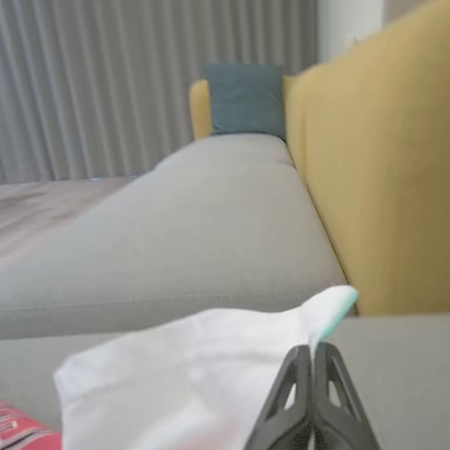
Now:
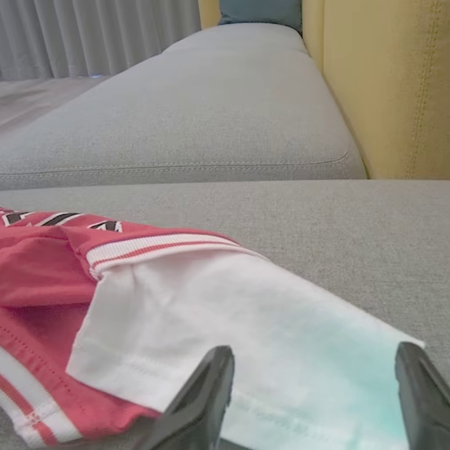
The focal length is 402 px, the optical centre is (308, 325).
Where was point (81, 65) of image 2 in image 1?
[82, 168]
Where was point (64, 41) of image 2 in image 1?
[67, 149]
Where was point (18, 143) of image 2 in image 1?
[11, 279]
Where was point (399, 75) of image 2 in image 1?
[374, 214]
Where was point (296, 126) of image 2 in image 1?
[281, 253]
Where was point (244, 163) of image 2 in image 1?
[232, 294]
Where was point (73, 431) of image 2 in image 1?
out of view
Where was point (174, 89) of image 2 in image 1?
[165, 215]
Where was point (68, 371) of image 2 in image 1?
out of view
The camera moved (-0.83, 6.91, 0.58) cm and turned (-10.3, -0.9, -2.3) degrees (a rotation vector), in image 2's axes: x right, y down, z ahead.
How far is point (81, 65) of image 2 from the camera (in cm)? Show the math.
Match in image 1: (82, 168)
Lens distortion: too large to triangulate
Estimated depth ≈ 302.9 cm
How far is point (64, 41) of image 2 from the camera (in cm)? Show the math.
Match in image 1: (67, 149)
Lens distortion: too large to triangulate
Estimated depth ≈ 292.3 cm
